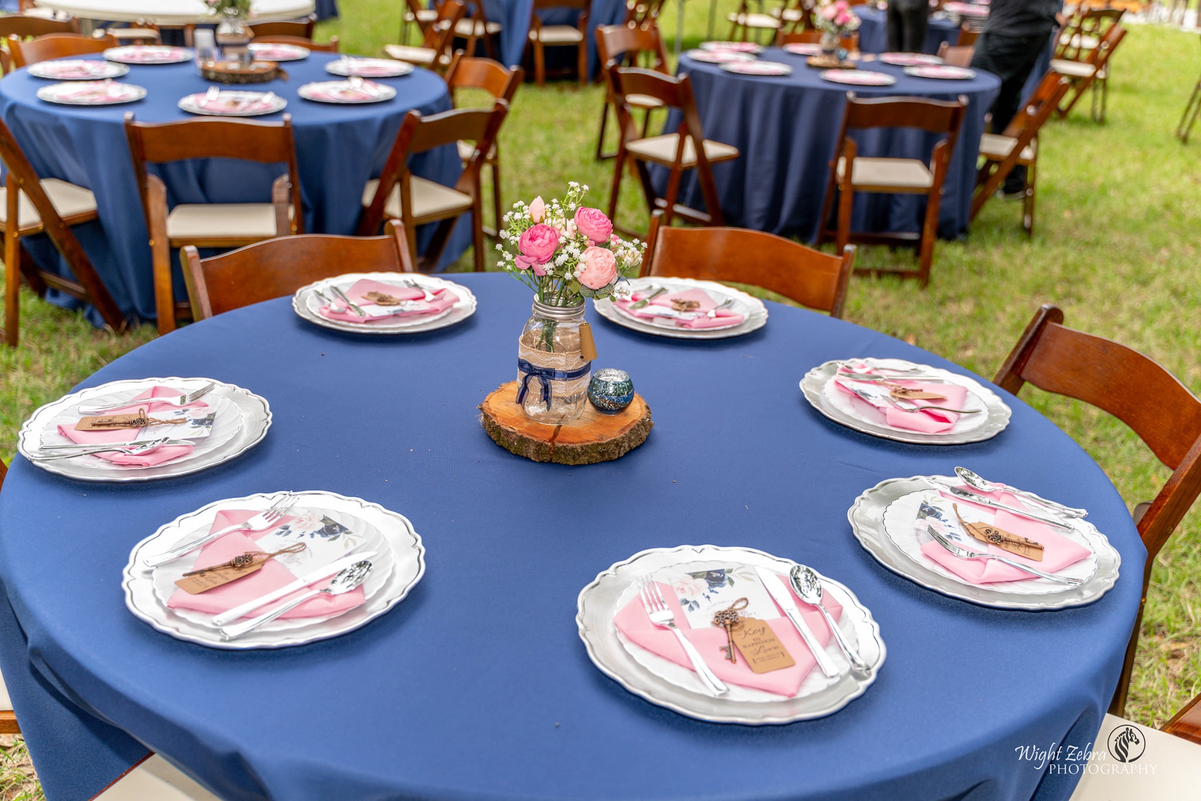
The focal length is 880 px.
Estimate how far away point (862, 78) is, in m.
4.54
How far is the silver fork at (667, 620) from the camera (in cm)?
96.9
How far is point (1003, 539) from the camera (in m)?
1.11
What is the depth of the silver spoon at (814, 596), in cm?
102.1
